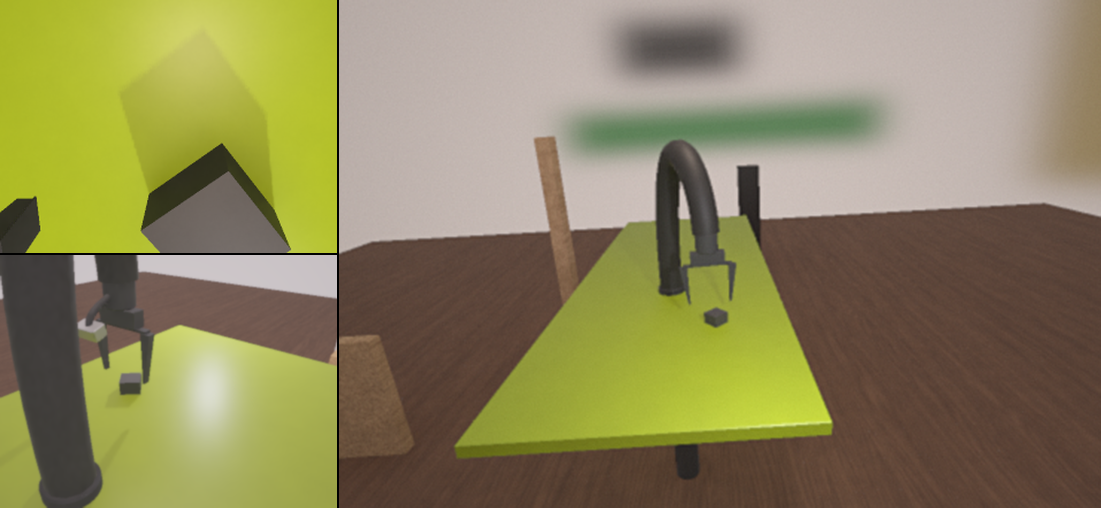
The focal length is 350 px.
Q1. the depth at the block at (x=213, y=224)?
(A) 9.8 inches
(B) 6.0 inches
A1. (B) 6.0 inches

Q2. how far is the block at (x=213, y=224) from the surface at (x=200, y=239) in real life
A2. 0.4 inches

Q3. depth of the surface at (x=126, y=30)
(A) 6.3 inches
(B) 3.9 inches
A3. (A) 6.3 inches

Q4. The surface at (x=137, y=76) is how far from the camera?
(A) 6.5 inches
(B) 14.0 inches
A4. (A) 6.5 inches

